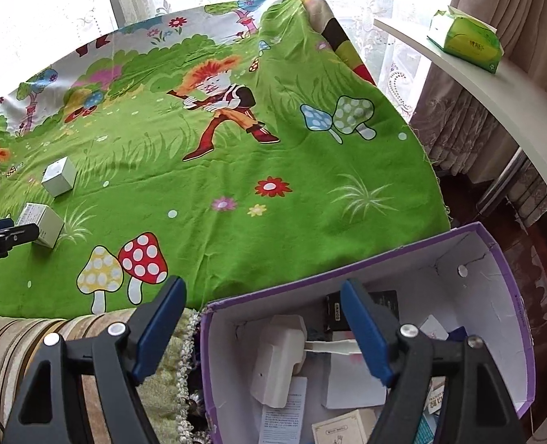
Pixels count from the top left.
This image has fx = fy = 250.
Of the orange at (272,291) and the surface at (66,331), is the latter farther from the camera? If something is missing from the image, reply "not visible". not visible
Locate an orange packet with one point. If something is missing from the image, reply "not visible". not visible
